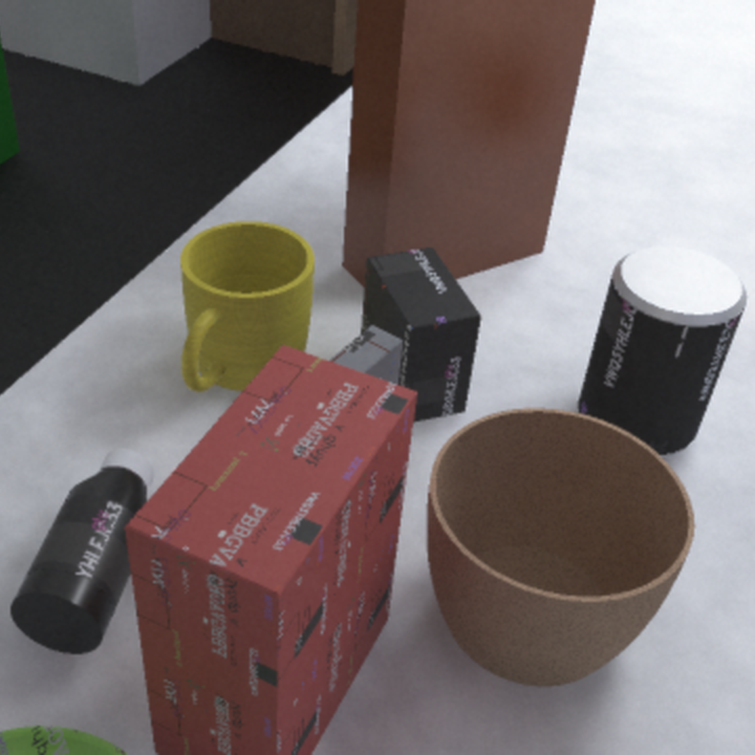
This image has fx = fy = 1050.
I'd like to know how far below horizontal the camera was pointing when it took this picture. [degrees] 41 degrees.
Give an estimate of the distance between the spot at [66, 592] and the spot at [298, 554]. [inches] 6.8 inches.
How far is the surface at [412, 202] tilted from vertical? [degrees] 0 degrees.
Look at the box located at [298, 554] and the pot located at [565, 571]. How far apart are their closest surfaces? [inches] 0.5 inches.
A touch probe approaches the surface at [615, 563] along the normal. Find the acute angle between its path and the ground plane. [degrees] 17 degrees.
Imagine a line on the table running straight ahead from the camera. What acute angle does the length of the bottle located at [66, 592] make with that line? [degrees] 5 degrees.
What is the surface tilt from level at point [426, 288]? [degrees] 0 degrees.
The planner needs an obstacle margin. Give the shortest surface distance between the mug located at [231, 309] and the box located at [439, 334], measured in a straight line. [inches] 1.3 inches.
